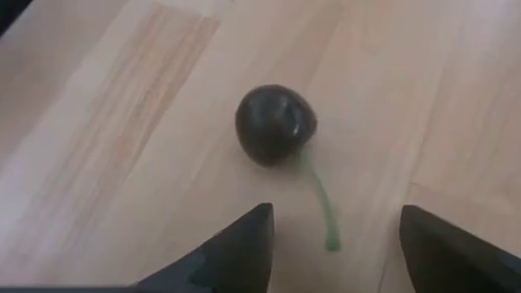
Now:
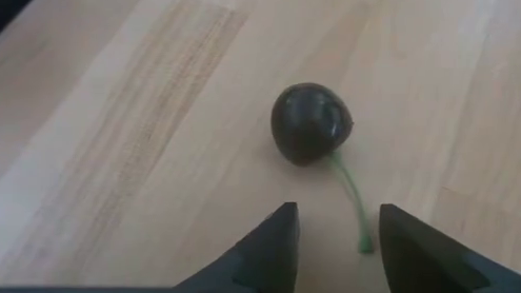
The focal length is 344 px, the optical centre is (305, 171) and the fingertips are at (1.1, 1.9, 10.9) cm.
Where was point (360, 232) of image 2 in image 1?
[327, 230]
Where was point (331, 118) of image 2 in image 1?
[293, 119]
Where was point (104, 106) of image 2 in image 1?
[84, 116]
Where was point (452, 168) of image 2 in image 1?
[420, 162]
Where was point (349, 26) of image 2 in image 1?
[320, 28]
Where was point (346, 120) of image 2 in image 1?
[310, 121]
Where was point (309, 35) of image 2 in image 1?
[280, 38]
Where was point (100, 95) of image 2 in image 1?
[81, 105]
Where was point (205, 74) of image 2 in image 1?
[179, 81]
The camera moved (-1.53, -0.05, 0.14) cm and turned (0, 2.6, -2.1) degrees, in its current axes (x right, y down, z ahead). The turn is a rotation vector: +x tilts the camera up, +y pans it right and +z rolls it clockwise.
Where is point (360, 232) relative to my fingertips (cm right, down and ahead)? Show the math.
In image 1: (327, 230)
Lens distortion: small
Corrected for the turn = (327, 230) rotated by (0, -2.6, 2.1) degrees = (309, 230)
Shift in x = 309 - 360 = -51 px
Pixels from centre = 309 - 305 = 4 px
Depth = (focal length * move right - pixels from centre * move ahead) / shift = (344 * (-1.53) - 4 * 0.14) / (-51) = (-526.32 - 0.56) / (-51) = -526.88 / (-51) = 10.3 cm
Right of the camera = (x - centre x) * depth / focal length = (360 - 305) * 10.3 / 344 = 1.6 cm
Down from the camera = (y - centre y) * depth / focal length = (232 - 171) * 10.3 / 344 = 1.8 cm
From the fingertips = (right, down, depth) - fingertips = (1.6, 1.8, 10.3) - (1.1, 1.9, 10.9) = (0.5, -0.1, -0.6) cm
Between the fingers? yes
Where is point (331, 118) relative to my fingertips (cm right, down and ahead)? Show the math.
In image 1: (293, 119)
Lens distortion: small
Corrected for the turn = (293, 119) rotated by (0, -2.6, 2.1) degrees = (279, 118)
Shift in x = 279 - 331 = -52 px
Pixels from centre = 279 - 305 = -26 px
Depth = (focal length * move right - pixels from centre * move ahead) / shift = (344 * (-1.53) - (-26) * 0.14) / (-52) = (-526.32 - (-3.64)) / (-52) = -522.68 / (-52) = 10.1 cm
Right of the camera = (x - centre x) * depth / focal length = (331 - 305) * 10.1 / 344 = 0.8 cm
Down from the camera = (y - centre y) * depth / focal length = (118 - 171) * 10.1 / 344 = -1.6 cm
From the fingertips = (right, down, depth) - fingertips = (0.8, -1.6, 10.1) - (1.1, 1.9, 10.9) = (-0.3, -3.5, -0.8) cm
Between the fingers? no
